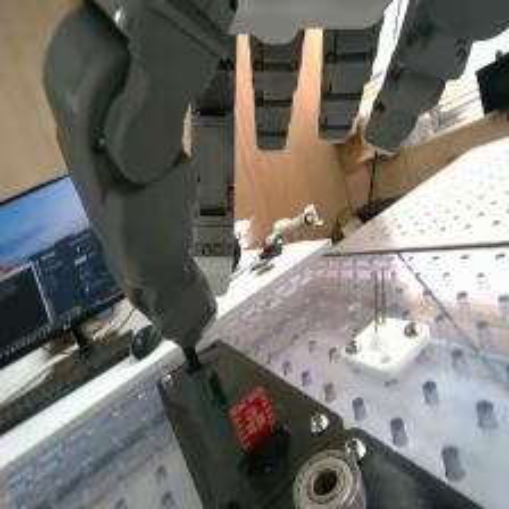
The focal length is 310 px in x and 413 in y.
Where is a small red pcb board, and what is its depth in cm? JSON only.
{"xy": [253, 416], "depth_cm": 15.2}
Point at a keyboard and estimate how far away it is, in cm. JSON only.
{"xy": [73, 371], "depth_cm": 77.2}
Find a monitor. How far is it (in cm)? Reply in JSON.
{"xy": [55, 276], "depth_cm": 88.1}
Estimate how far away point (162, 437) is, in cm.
23.1
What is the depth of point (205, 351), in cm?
31.1
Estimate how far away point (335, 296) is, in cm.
30.6
